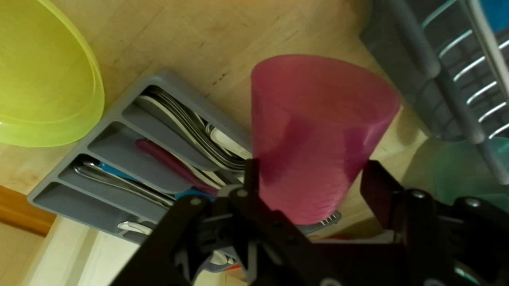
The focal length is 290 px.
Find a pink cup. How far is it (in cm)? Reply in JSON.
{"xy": [324, 135], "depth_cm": 12.2}
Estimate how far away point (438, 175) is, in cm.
34.4
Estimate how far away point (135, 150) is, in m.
0.331
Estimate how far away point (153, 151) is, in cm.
33.1
